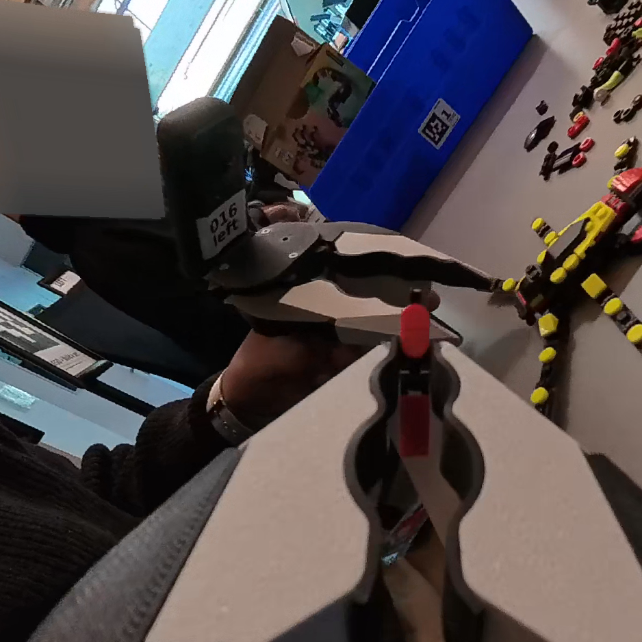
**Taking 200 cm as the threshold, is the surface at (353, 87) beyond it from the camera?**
no

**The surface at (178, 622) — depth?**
Roughly 7 cm.

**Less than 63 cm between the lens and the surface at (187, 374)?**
no

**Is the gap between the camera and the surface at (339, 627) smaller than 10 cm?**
yes

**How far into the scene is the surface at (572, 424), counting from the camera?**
21 cm, roughly.

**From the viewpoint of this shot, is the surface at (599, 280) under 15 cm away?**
no

